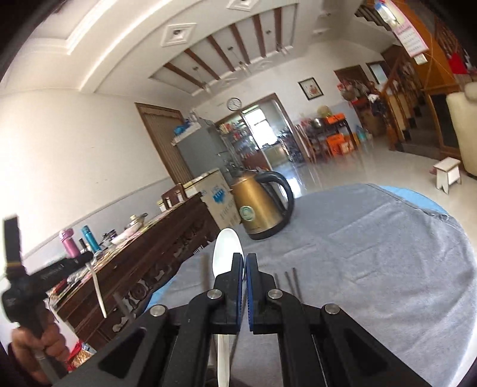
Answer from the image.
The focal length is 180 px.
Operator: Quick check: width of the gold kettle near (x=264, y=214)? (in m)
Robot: 0.183 metres.
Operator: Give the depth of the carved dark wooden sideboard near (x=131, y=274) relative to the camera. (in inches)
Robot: 19.6 inches.
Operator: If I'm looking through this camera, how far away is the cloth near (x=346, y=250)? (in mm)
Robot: 335 millimetres.
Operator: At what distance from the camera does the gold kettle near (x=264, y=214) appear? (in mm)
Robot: 569 millimetres.
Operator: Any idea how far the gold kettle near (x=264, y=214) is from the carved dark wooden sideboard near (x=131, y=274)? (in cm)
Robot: 48.3 centimetres.
